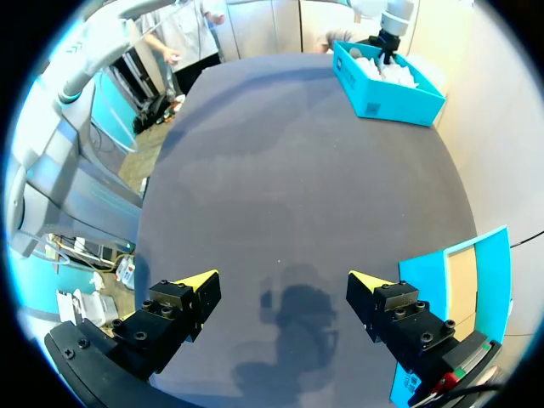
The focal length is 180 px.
How far apart are point 223,123 and point 173,94 in real space, point to point? Tell me briefly.
That's roughly 2332 mm.
How far apart are point 437,216 and point 211,338 in real space, point to point? Tell me briefly.
That's roughly 590 mm.
How far apart are point 308,251 and point 257,112 in real space, point to point? Tell me briefly.
That's roughly 422 mm.
